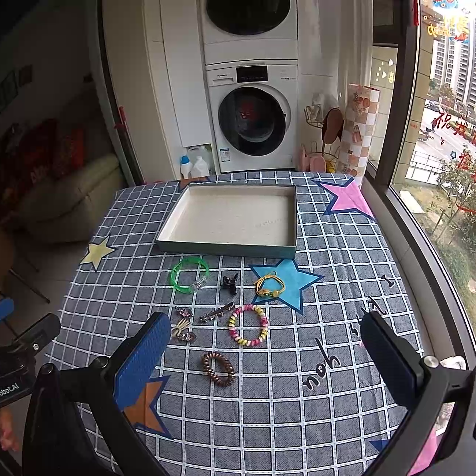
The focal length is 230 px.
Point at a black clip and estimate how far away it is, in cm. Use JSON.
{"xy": [229, 283], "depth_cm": 39.8}
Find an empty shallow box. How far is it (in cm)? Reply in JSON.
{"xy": [234, 220], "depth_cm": 50.8}
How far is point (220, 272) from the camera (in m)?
0.418
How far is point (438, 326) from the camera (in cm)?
74.1
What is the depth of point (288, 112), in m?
1.322
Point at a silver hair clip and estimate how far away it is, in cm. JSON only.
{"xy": [216, 312], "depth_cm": 35.8}
